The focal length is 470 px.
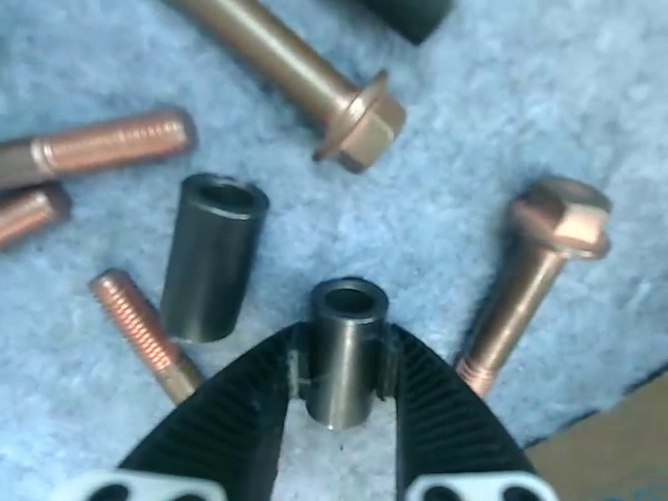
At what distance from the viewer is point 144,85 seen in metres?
0.091

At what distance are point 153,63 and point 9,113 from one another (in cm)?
3.4

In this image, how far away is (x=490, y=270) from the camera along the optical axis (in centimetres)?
10.5

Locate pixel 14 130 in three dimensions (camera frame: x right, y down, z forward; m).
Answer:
(-0.069, -0.025, 0.097)

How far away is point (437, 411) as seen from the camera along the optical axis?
9.1cm

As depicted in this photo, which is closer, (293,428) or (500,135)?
(500,135)

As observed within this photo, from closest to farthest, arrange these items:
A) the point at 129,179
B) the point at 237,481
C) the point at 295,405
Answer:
the point at 237,481 → the point at 129,179 → the point at 295,405

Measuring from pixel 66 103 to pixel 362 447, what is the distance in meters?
0.114

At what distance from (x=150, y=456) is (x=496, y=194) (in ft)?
0.261

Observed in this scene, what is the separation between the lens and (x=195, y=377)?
4.84 inches

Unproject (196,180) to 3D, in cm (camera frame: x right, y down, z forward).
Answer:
(-3.0, -1.4, 9.5)

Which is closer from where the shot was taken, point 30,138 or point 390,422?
point 30,138

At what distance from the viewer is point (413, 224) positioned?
0.101 m

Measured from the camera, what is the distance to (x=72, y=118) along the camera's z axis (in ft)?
0.312

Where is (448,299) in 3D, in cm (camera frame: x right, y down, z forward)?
(2.4, 1.1, 10.9)

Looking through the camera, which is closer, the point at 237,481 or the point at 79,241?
the point at 237,481

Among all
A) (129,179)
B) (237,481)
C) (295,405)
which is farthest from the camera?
(295,405)

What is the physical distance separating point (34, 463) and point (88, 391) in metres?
0.046

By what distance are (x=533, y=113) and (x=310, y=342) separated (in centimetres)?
6.6

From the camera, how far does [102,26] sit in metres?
0.086

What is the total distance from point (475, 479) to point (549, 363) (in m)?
0.051

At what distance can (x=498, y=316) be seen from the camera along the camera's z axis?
0.338 ft

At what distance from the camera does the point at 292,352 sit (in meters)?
0.106
